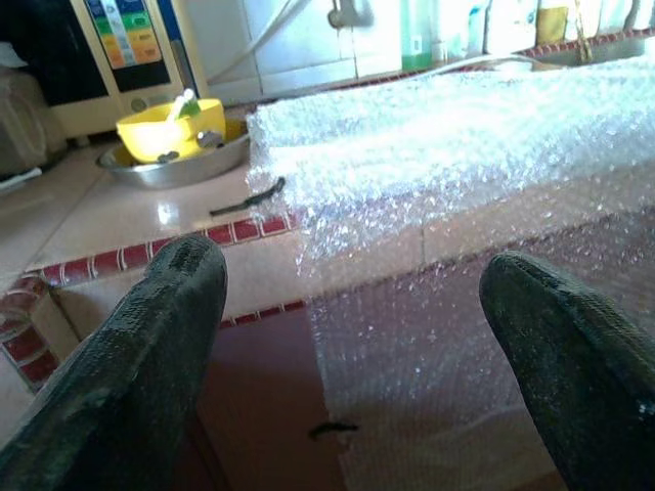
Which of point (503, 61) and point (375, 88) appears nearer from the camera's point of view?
point (375, 88)

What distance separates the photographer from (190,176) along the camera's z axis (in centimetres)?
39.6

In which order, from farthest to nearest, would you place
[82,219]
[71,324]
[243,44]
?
[243,44]
[82,219]
[71,324]

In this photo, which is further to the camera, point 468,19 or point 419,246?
point 468,19

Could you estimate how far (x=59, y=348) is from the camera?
0.279m

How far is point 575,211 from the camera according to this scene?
0.342 metres

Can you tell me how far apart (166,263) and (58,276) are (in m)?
0.260

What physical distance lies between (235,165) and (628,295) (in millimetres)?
430

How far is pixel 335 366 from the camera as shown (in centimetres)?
39.5

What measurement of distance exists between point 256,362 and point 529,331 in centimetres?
32.9

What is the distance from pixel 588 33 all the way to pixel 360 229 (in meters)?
0.881

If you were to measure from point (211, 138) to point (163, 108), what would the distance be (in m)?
0.134

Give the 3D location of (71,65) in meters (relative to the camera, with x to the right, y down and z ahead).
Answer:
(-0.356, -0.246, 0.559)

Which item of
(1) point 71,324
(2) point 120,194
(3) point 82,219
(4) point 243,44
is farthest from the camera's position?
(4) point 243,44

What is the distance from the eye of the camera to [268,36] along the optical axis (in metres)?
0.761

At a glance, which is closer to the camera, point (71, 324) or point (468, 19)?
point (71, 324)

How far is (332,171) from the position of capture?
1.067 ft

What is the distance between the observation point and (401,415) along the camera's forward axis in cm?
50.4

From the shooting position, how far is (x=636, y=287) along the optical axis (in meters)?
0.420

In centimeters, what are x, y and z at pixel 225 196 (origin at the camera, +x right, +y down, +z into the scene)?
(-9.3, -4.2, 36.2)

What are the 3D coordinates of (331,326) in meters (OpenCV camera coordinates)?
(0.000, 0.071, 0.356)

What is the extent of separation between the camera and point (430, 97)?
41.2cm

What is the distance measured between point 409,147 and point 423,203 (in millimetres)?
60
